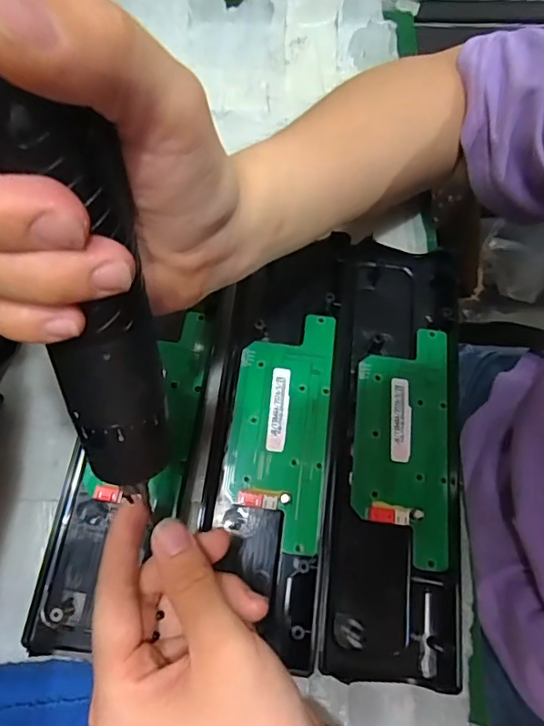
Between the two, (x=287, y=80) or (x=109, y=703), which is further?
(x=287, y=80)

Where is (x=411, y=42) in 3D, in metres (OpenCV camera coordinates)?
(0.122, -0.280, 0.454)

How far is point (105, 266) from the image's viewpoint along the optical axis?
13.6 centimetres

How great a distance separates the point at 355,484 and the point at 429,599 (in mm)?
72

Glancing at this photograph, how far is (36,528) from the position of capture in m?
0.290

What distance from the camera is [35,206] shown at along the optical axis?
12.2 cm

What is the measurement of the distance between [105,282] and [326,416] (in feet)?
0.617

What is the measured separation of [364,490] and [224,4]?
0.401 m

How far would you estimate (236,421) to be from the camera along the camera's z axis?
11.92 inches

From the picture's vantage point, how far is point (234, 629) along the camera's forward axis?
197mm

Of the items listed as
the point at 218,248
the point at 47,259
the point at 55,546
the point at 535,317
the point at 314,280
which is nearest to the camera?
the point at 47,259

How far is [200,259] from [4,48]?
8.8 centimetres

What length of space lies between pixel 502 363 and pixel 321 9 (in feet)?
1.173

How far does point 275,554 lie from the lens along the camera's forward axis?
0.933 ft

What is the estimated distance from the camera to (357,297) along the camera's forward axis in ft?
1.122

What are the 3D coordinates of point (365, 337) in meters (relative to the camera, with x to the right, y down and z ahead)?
(0.058, -0.016, 0.325)

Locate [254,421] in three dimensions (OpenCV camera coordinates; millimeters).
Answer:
(-10, 34, 301)

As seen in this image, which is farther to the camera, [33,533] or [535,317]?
[535,317]

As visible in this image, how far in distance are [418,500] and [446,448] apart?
0.121 ft

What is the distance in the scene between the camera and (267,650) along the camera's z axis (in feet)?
0.652

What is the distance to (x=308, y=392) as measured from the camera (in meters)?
0.305

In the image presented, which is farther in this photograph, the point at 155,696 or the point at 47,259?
the point at 155,696

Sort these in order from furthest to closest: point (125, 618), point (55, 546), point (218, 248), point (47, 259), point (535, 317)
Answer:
point (535, 317)
point (55, 546)
point (125, 618)
point (218, 248)
point (47, 259)
